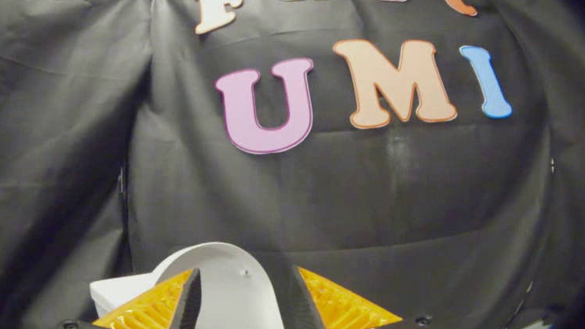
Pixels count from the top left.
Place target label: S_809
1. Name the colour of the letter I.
The letter I is blue.
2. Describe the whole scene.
Colourful cut-out letters, including a pinkish-purple U, an orange M and a blue I, are set against wrinkled black fabric, with parts of other letters cut off at the top. At the bottom, a white object with a curved edge sits by the gripper's yellow fingers.
3. How far does the surface at [240, 160] lie from the point of view of this shot?
703 mm
4. Which sits in front relative to the camera, the surface at [427, 76] or the spot at [244, 319]?
The spot at [244, 319]
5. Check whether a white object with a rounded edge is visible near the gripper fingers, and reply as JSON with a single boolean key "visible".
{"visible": true}
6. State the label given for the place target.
The place target's label is S_809.
